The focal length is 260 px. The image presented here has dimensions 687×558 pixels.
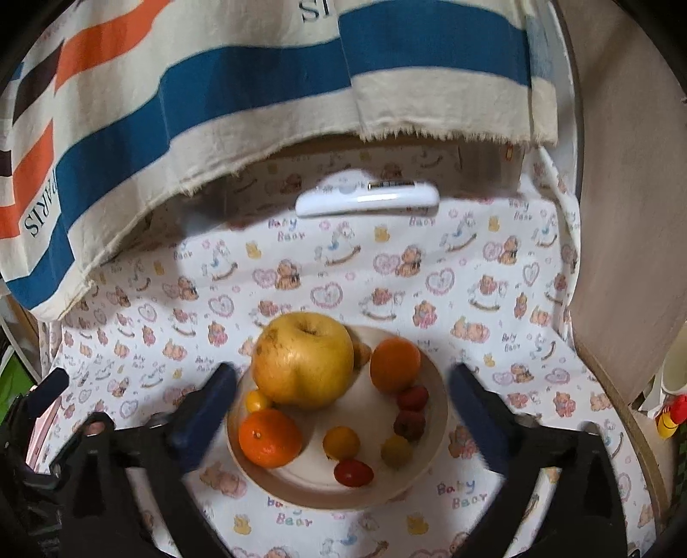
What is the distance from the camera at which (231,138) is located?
0.549 feet

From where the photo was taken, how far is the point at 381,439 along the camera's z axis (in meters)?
0.192

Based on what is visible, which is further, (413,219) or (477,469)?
(413,219)

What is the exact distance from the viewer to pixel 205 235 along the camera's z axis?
26.0 cm

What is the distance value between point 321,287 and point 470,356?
0.636 feet

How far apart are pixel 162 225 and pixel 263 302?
0.227 m

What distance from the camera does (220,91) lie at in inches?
5.61

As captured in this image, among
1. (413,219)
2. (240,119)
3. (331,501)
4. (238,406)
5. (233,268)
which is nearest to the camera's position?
(331,501)

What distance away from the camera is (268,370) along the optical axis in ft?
0.629

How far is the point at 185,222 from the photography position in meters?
0.258

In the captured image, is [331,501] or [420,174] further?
[420,174]

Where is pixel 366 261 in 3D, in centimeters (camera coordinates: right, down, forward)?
(2.4, -3.0, 27.4)

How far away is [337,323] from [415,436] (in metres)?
0.118

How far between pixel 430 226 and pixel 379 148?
16.3 centimetres

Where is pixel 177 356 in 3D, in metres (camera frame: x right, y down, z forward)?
(-0.232, 0.093, 0.308)

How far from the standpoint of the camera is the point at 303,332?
201 millimetres

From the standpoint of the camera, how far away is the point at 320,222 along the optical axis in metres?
0.251
